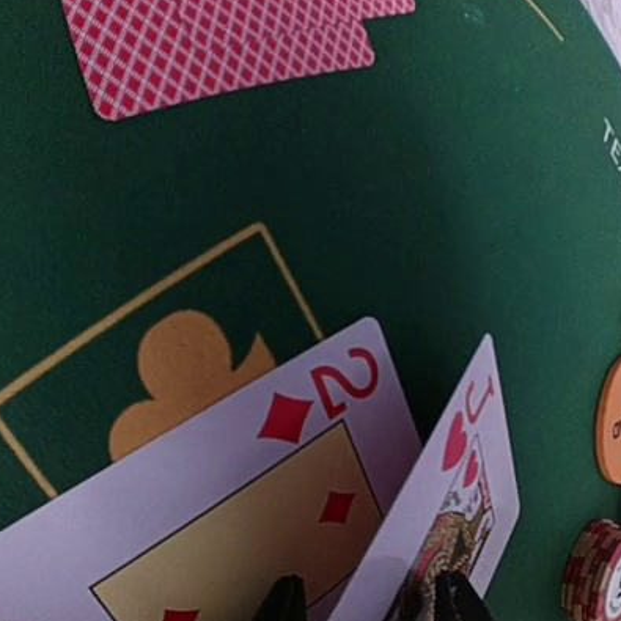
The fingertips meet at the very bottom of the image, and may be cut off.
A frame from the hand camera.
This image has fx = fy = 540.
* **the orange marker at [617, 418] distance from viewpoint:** 17.7 centimetres
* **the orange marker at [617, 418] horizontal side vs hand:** right
